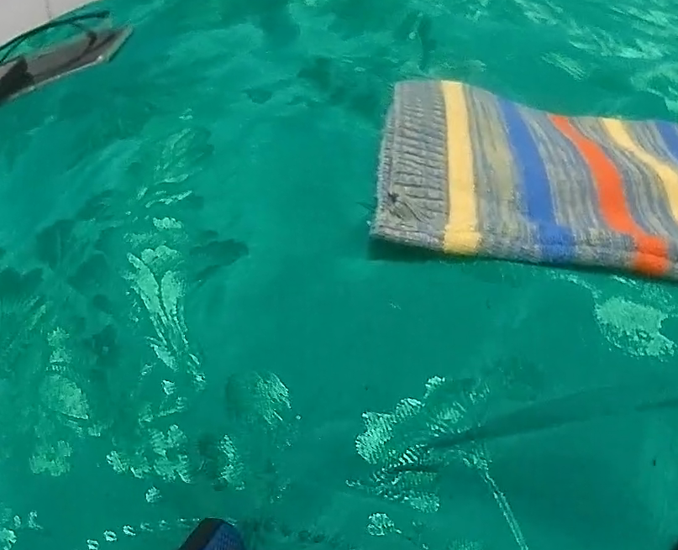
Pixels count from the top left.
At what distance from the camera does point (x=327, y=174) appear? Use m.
About 0.182 m
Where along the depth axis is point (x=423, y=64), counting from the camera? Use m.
About 0.263 m
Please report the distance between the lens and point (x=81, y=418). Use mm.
About 116 mm
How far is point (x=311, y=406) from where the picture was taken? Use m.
About 0.115 m
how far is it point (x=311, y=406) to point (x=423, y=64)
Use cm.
About 21.1 cm
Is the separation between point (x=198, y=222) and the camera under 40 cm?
Yes
